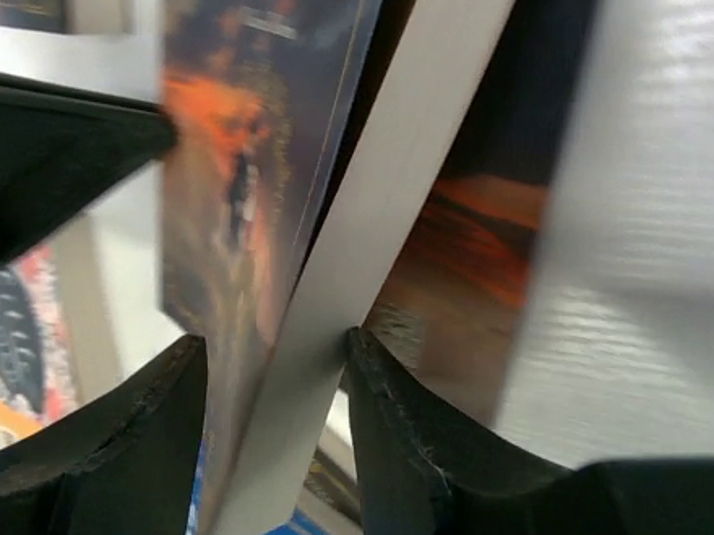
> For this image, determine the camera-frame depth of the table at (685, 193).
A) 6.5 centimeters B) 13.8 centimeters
B
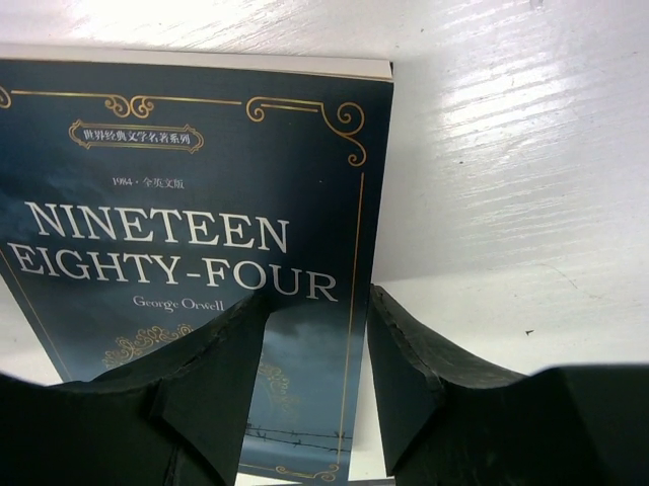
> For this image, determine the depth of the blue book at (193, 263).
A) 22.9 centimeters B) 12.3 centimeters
B
